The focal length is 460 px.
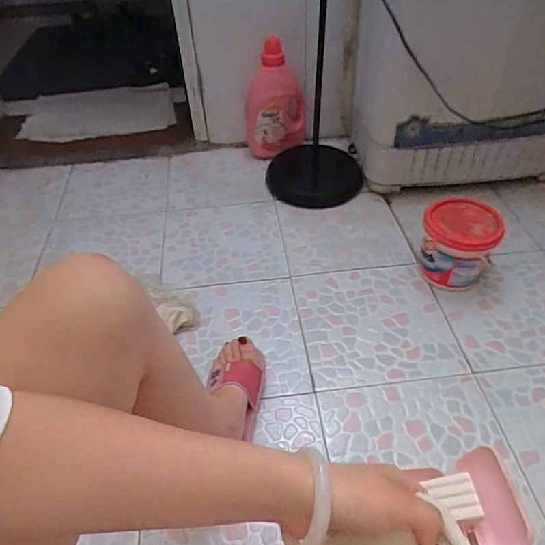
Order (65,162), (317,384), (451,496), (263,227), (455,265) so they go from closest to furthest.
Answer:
(451,496), (317,384), (455,265), (263,227), (65,162)

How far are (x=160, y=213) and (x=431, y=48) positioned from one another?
74.3cm

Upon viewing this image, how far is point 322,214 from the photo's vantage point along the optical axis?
1149mm

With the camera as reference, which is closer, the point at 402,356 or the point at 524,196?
the point at 402,356

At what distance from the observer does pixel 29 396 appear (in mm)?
301

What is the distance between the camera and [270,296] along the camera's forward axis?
97.8 centimetres

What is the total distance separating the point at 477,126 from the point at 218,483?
39.96 inches

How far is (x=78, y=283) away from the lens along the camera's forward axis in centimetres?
34.1

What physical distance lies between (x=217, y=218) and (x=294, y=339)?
0.399m

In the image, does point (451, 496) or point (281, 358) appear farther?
point (281, 358)

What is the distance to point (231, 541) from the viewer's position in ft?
2.160

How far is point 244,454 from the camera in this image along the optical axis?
12.31 inches

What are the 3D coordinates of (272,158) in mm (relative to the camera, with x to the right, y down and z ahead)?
(1, -312, 1260)

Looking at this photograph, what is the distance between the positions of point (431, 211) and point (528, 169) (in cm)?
40.3

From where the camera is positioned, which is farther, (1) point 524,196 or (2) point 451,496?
(1) point 524,196

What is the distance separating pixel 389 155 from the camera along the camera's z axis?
43.87 inches

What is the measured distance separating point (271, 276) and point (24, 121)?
804mm

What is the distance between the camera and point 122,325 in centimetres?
34.9

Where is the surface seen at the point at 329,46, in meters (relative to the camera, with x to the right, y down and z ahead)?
(0.147, -0.583, 1.189)

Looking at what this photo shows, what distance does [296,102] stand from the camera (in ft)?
3.923

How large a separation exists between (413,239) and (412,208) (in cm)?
13.4

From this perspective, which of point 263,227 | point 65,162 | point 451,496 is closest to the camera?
point 451,496

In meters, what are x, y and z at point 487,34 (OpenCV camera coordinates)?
(0.464, -0.515, 0.999)
